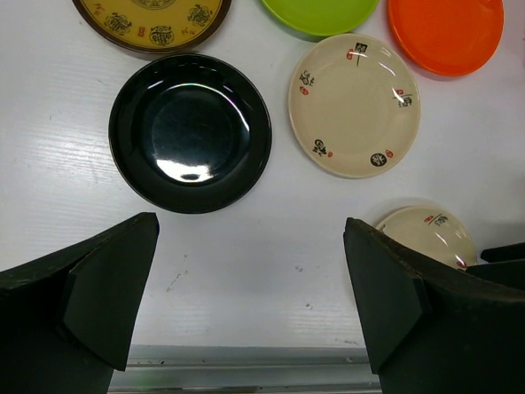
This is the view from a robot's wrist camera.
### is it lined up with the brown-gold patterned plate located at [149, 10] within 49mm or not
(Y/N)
N.

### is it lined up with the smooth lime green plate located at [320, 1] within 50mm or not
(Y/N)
N.

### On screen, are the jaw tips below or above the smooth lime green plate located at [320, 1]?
Below.

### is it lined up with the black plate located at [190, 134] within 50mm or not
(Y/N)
N.

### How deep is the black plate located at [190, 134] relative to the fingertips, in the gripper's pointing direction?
16.8cm.

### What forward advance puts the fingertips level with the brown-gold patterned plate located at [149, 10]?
25.4cm.

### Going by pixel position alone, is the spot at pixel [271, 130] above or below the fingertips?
Above.

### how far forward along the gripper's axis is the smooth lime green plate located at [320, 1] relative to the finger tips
30.2cm.

